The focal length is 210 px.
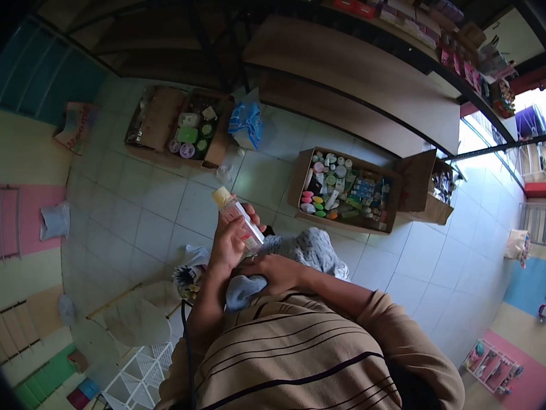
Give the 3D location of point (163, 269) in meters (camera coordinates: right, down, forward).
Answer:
(-0.767, 0.442, 1.269)

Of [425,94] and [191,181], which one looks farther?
[191,181]

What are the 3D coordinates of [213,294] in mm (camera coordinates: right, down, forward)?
(-112, 164, 351)

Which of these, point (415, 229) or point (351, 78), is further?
point (415, 229)

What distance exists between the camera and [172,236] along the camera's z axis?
1.25m

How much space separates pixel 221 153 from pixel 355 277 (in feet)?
3.52

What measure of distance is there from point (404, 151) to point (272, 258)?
1246 millimetres

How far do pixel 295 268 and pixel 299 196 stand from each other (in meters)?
0.69

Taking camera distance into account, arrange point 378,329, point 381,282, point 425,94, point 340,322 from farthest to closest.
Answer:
point 381,282 > point 425,94 > point 378,329 > point 340,322

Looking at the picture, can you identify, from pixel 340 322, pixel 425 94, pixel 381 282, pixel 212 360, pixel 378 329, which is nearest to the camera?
pixel 212 360

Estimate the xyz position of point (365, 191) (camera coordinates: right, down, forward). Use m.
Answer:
(0.509, -0.076, 1.084)

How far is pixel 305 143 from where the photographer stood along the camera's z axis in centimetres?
118.9

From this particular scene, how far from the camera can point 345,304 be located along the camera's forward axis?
33.0 centimetres

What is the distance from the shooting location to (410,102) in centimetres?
77.9

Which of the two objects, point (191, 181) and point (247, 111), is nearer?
point (247, 111)

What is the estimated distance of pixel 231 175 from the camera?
4.027 feet

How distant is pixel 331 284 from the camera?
1.151 ft

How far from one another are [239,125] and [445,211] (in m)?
1.13

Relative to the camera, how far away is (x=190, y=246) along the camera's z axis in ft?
3.88

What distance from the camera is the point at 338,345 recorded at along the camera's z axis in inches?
7.47

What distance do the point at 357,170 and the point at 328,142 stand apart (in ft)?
0.78

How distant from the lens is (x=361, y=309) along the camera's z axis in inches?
12.62

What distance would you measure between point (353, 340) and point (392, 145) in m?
1.23
